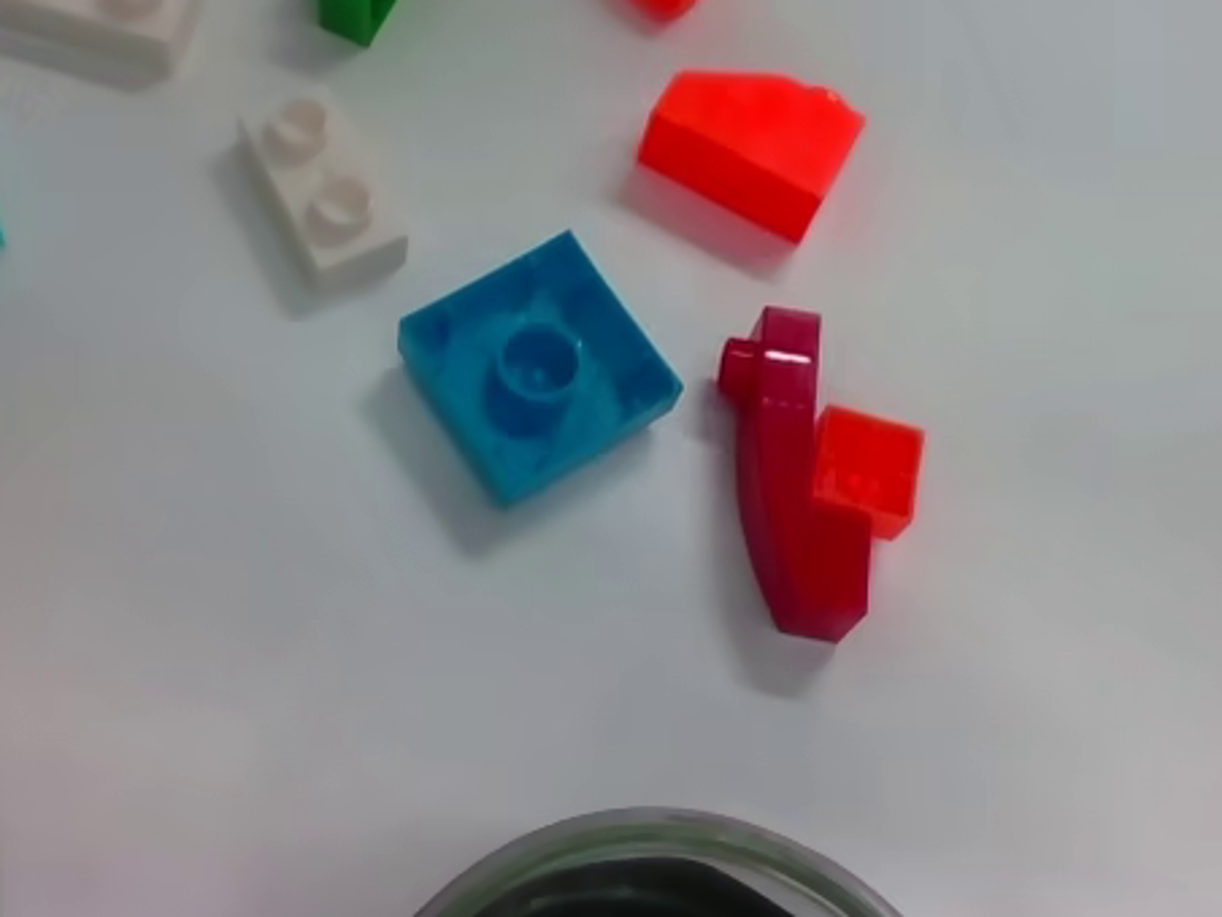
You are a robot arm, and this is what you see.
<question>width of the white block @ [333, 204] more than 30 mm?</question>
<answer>No.</answer>
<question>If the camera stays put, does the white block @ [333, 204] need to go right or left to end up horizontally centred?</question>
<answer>Right.</answer>
